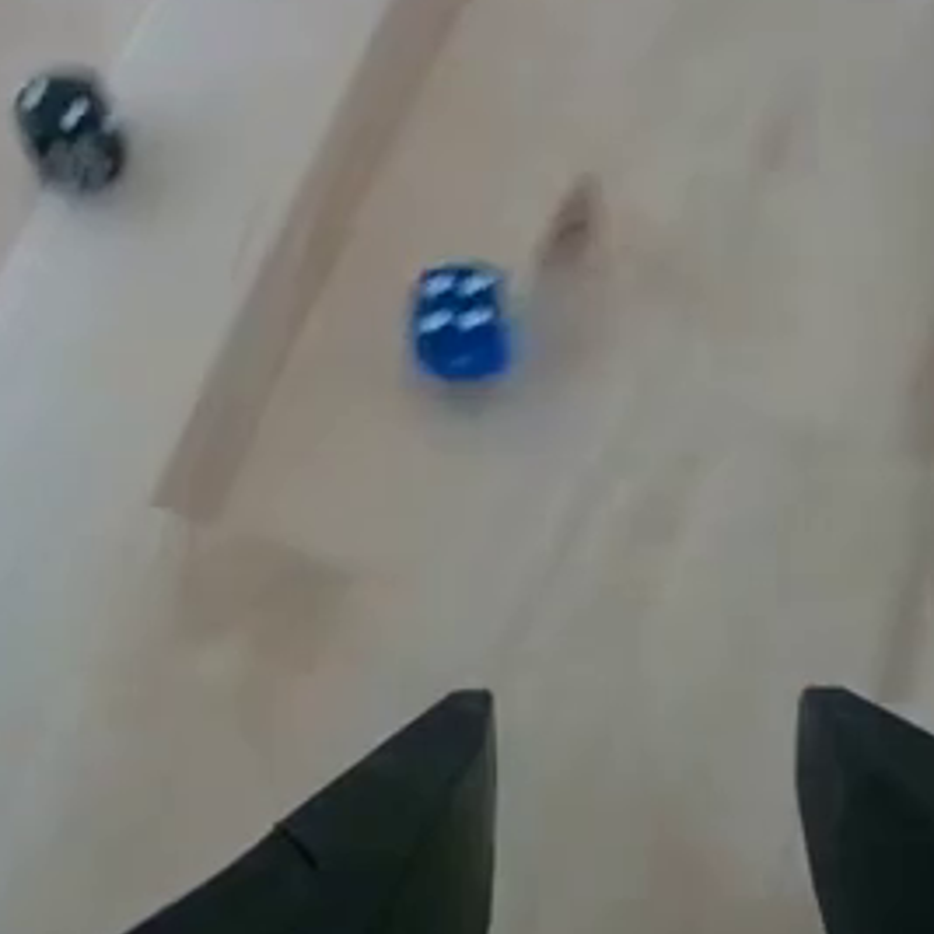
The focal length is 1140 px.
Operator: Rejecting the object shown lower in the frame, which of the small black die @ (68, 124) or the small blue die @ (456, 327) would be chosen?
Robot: the small black die
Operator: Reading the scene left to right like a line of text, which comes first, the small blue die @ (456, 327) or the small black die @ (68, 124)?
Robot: the small black die
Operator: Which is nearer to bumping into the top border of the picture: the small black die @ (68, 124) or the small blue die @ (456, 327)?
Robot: the small black die
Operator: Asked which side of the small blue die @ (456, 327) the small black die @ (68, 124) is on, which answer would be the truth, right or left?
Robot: left
